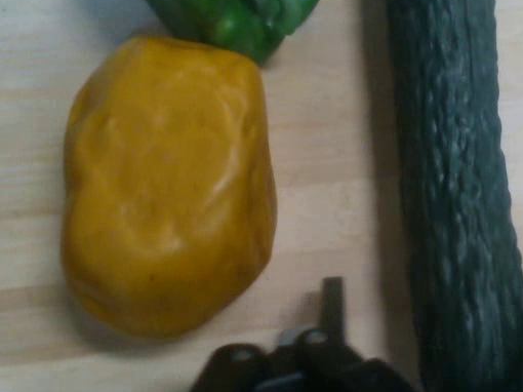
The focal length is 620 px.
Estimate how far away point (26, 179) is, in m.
0.212
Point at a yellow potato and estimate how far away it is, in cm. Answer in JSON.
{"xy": [168, 187], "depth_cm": 16.0}
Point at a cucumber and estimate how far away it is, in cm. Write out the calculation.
Position in the image: (455, 187)
Opposite edges: (400, 179), (506, 167)
Size in pixels = sqrt((506 - 400)**2 + (179 - 167)**2) = 107 px
Physical size ~ 3.3 cm
Depth = focal length * physical size / size in pixels = 620 * 3.3 / 107 = 19.1 cm
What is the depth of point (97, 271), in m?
0.154
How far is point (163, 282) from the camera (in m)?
0.156
